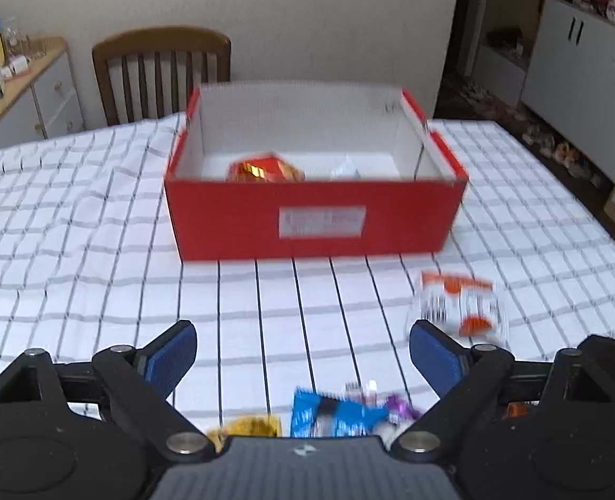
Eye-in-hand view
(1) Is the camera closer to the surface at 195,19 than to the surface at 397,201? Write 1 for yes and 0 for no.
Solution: 0
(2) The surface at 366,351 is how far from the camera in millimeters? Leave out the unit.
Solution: 338
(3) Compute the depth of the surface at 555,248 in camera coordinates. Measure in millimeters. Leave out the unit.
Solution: 445
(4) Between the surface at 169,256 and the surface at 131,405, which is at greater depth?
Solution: surface at 169,256
